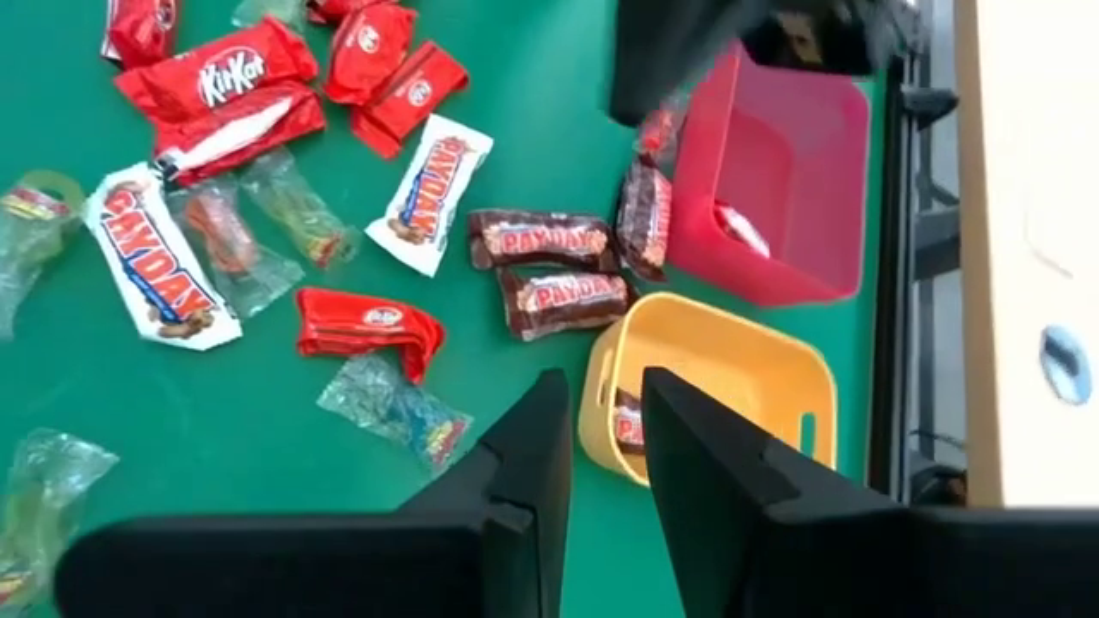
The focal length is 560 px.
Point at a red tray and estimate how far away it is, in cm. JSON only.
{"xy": [773, 163], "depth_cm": 46.7}
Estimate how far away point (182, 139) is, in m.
0.28
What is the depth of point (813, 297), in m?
0.38
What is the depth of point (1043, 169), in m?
0.61
